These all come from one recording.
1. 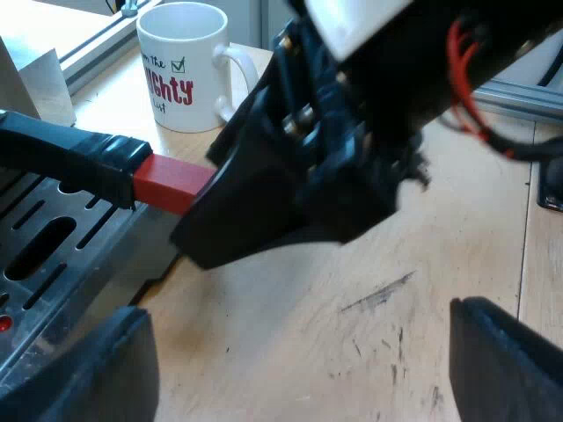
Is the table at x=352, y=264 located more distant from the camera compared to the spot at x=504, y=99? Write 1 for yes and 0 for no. 0
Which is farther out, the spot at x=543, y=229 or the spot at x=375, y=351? The spot at x=543, y=229 is further away.
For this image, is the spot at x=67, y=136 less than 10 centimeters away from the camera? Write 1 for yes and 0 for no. 0
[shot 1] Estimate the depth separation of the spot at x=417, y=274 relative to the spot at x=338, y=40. 23.8 centimeters, approximately.
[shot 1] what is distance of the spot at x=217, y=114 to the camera 51.7 centimeters, roughly.
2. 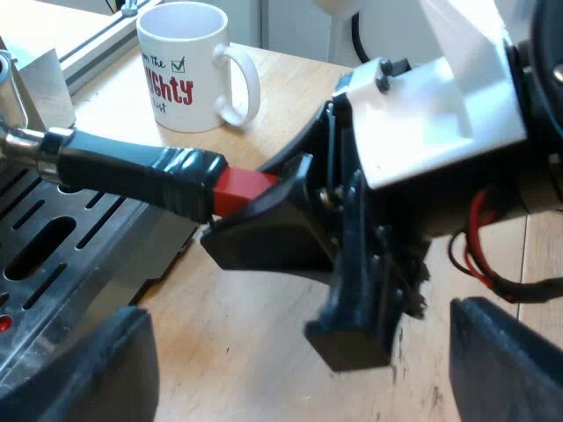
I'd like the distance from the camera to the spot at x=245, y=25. Its depth is about 132.5 centimeters.
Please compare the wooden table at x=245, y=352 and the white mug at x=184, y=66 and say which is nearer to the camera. The closer one is the wooden table.
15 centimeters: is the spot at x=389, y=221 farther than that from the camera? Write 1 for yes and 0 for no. 1
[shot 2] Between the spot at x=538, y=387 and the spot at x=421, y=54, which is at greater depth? The spot at x=421, y=54 sits farther back.
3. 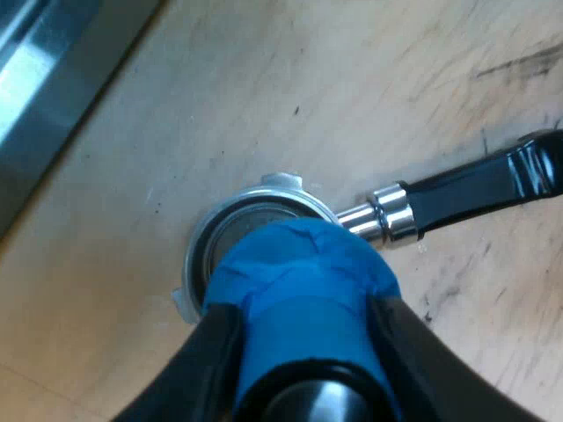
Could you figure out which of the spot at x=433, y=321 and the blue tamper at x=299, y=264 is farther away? The spot at x=433, y=321, it's more distant.
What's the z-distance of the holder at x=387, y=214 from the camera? Approximately 20.5 centimeters.
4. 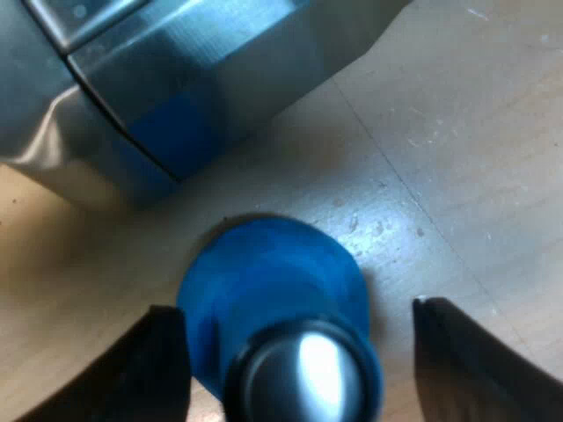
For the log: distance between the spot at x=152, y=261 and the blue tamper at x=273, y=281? About 4.4 centimeters apart.
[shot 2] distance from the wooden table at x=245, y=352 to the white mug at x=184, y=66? Close to 26.0 centimeters.
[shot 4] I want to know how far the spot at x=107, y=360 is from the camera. That's 9.1 centimeters.
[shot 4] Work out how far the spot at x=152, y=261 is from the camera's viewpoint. Looks like 14.7 centimeters.
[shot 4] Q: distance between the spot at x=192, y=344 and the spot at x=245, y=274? Around 2.2 centimeters, point to point.
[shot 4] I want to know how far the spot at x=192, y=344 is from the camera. Its depth is about 12.9 centimeters.
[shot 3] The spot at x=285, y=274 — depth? It's 12.1 centimeters away.
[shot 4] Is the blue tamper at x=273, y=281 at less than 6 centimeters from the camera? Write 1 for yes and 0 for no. 0
